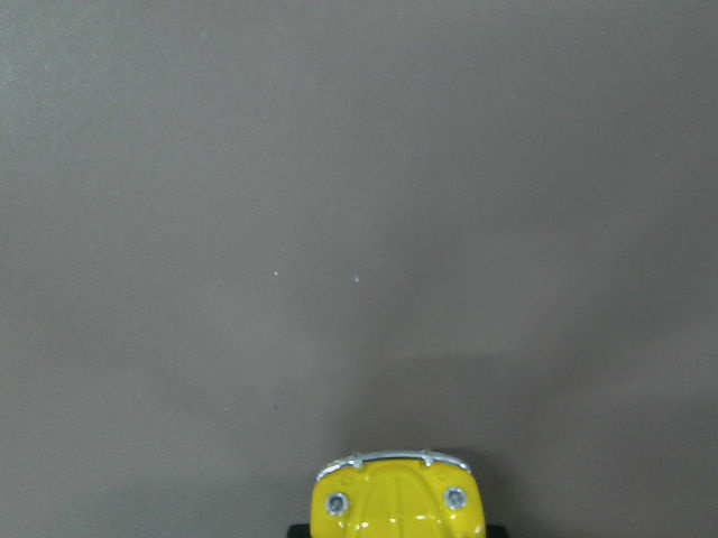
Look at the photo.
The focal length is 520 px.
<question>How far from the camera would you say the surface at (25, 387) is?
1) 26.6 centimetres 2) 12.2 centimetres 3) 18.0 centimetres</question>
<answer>3</answer>
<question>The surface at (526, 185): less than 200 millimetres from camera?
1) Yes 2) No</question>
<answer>1</answer>
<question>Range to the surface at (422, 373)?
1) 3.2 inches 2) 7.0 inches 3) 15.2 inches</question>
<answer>2</answer>
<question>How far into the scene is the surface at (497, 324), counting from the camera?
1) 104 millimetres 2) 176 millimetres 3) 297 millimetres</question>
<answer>2</answer>
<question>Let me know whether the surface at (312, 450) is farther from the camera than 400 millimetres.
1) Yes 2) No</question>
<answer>2</answer>
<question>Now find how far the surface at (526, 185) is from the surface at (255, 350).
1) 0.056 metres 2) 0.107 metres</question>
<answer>2</answer>
